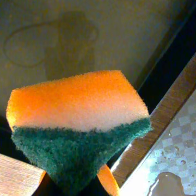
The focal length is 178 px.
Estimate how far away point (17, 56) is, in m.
0.182
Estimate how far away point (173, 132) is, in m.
0.224
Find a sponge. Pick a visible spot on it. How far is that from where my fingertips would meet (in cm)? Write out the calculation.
Where the fingertips would meet: pixel (70, 160), depth ≈ 9.5 cm
Sponge: pixel (77, 125), depth ≈ 6.0 cm
Forward = object depth - fingertip depth = 6.0 - 9.5 = -3.5 cm
Right of the fingertips ≈ 0.3 cm
Down from the fingertips ≈ -2.4 cm
Distance = √(forward² + right² + down²) = √((-3.5)² + 0.3² + (-2.4)²) = 4.3 cm
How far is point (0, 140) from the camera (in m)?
0.194
